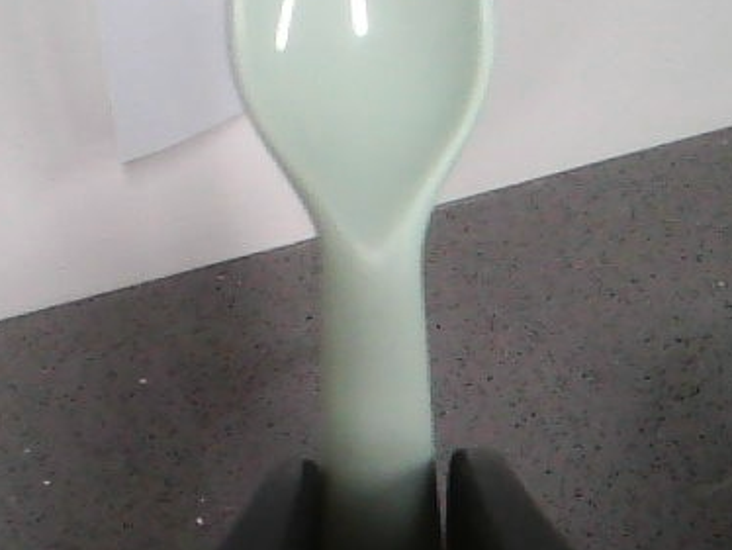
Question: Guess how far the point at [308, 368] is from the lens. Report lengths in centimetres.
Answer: 49.7 centimetres

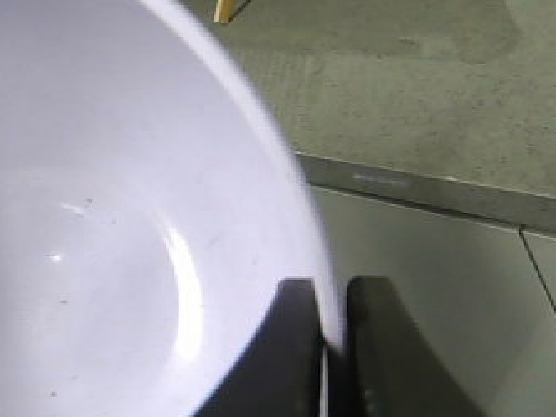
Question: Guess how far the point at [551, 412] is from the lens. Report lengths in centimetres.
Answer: 88.6 centimetres

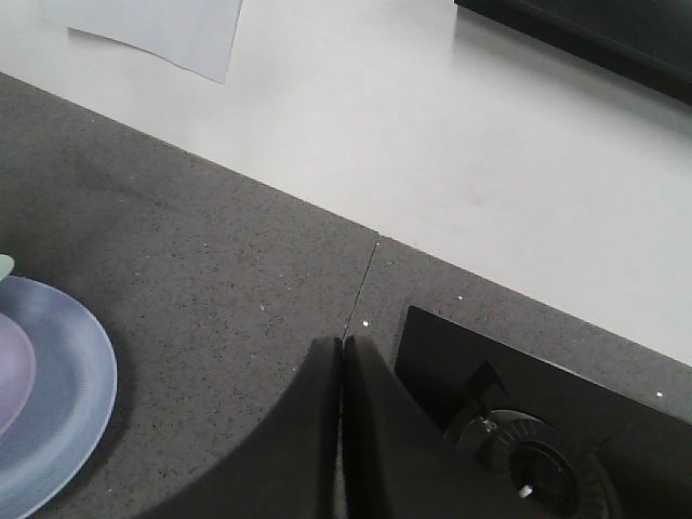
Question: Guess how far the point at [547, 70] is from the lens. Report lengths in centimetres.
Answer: 47.3 centimetres

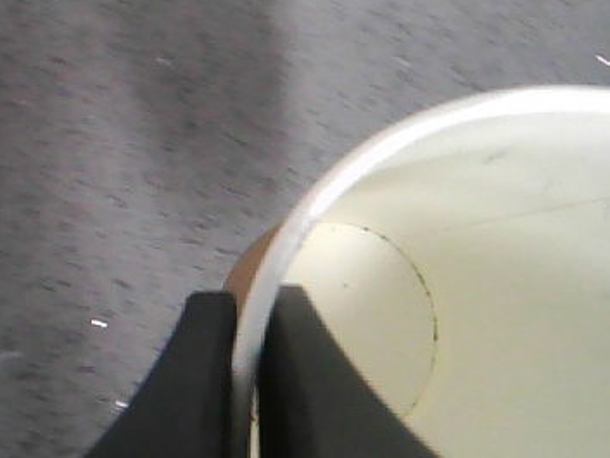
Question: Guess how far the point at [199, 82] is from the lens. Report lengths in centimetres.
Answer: 33.1 centimetres

